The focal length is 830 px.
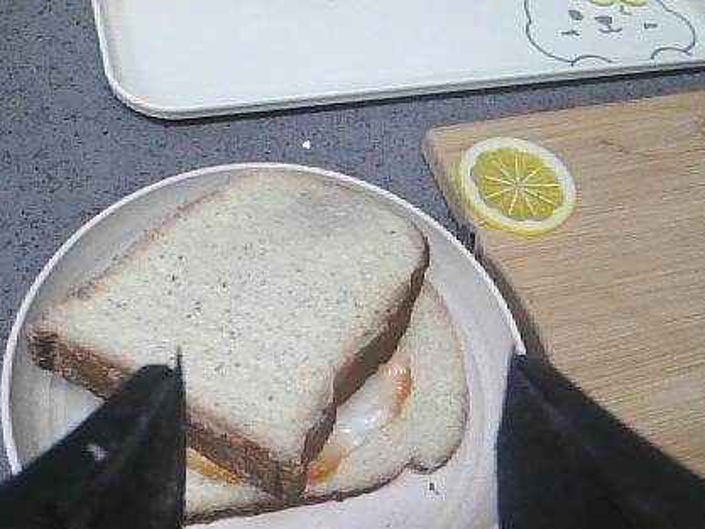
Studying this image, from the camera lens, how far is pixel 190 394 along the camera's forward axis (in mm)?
266

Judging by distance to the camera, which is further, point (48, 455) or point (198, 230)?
point (198, 230)

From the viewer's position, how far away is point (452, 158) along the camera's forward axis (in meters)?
0.404

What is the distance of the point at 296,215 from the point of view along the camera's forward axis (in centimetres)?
34.2

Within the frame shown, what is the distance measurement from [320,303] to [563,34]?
0.931ft

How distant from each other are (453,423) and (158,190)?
15.6cm

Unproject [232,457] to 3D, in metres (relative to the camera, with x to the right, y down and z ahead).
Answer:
(-0.037, 0.060, 0.261)

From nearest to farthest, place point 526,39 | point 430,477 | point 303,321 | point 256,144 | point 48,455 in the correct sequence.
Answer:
point 48,455 → point 303,321 → point 430,477 → point 256,144 → point 526,39

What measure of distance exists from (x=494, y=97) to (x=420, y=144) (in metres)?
0.061

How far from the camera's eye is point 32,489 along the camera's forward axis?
0.082 meters

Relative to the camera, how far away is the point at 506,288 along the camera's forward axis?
0.372 metres

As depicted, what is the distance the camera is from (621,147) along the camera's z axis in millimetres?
429

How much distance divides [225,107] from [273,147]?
3.1cm

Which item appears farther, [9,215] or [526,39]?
[526,39]

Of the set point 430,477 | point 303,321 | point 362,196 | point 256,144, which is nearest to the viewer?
point 303,321

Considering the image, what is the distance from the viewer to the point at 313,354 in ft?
0.931

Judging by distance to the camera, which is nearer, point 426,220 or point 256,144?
point 426,220

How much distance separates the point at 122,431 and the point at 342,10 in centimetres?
41.9

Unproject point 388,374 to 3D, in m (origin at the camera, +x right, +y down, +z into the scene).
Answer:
(0.014, 0.042, 0.324)

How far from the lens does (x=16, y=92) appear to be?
40.6cm

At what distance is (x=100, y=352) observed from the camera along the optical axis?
27.6cm

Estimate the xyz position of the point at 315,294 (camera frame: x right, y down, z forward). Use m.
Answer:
(-0.014, 0.011, 0.306)

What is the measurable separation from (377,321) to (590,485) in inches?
8.29
